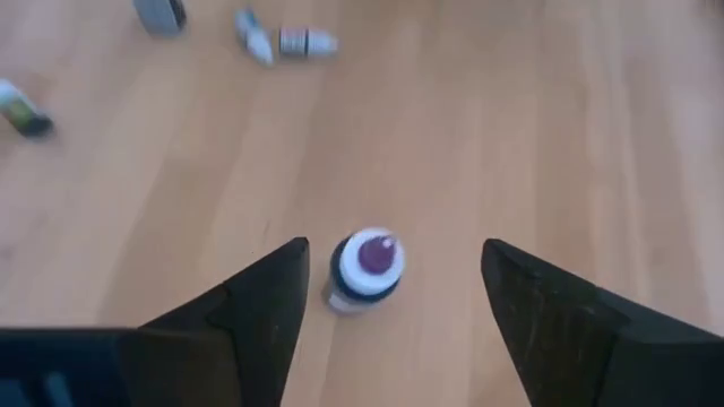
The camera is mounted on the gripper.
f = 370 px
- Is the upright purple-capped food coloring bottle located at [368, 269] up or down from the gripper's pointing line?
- down
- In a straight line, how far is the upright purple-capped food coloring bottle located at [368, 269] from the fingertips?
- 5.4 centimetres
